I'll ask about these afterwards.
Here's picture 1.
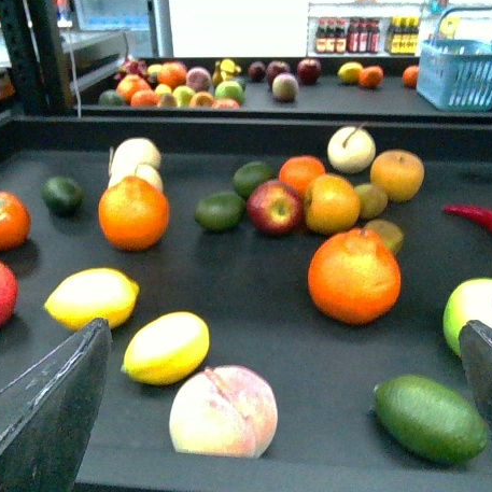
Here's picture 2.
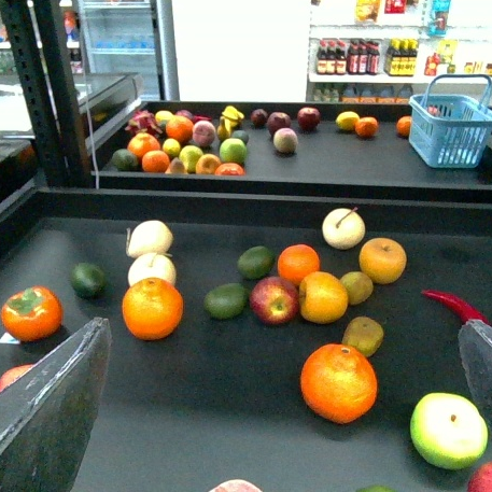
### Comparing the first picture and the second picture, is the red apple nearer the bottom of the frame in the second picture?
yes

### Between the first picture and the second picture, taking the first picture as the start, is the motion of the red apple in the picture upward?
no

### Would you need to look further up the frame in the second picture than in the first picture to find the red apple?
no

